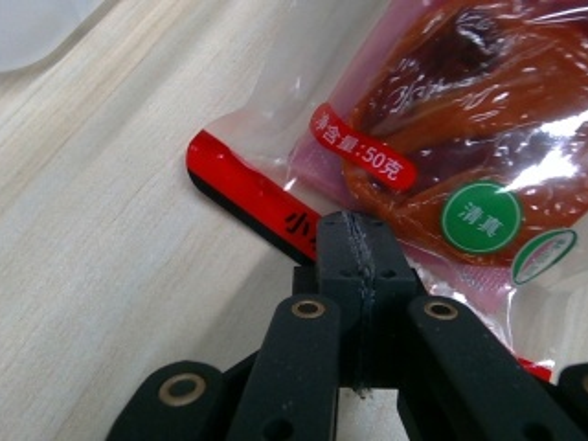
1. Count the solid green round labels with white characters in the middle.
One
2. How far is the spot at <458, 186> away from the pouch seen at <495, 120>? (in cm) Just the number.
1.9
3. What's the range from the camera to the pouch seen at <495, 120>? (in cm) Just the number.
10.0
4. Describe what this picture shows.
A black robotic gripper is positioned over a clear plastic package of reddish-brown food on a light wood-grain surface.
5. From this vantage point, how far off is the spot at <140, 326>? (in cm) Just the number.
10.4
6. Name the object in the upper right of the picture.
A clear plastic food package
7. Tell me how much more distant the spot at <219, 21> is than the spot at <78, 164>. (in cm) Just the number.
2.1
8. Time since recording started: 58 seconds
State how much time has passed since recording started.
58 seconds
